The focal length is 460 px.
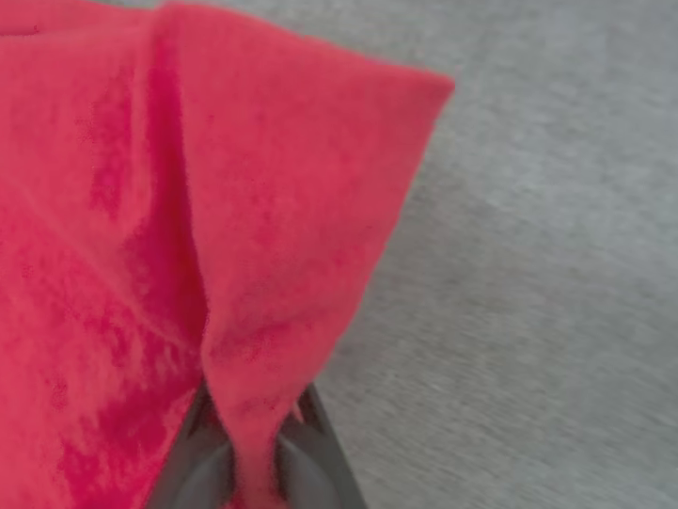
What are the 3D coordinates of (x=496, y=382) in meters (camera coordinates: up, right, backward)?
(-0.033, 0.039, -0.127)

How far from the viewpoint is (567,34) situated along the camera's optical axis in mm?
127

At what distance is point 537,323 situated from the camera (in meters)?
0.126

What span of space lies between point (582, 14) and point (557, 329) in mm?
77

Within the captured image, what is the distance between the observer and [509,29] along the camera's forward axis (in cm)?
12.6

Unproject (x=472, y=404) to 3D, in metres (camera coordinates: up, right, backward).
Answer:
(-0.039, 0.034, -0.127)

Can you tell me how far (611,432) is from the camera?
129 millimetres

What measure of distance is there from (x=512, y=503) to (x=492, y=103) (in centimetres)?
10.3

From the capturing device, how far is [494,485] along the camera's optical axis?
12.8 centimetres

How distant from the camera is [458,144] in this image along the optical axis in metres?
0.125

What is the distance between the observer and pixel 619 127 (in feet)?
0.418

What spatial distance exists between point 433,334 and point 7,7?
0.476 ft

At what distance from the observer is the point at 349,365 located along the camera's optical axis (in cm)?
12.5

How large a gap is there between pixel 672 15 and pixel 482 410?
0.107 metres

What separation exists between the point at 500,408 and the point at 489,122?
0.072m

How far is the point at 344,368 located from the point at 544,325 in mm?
50

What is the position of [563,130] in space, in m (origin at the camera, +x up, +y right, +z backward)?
(0.030, 0.053, -0.126)

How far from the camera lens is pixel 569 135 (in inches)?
4.98
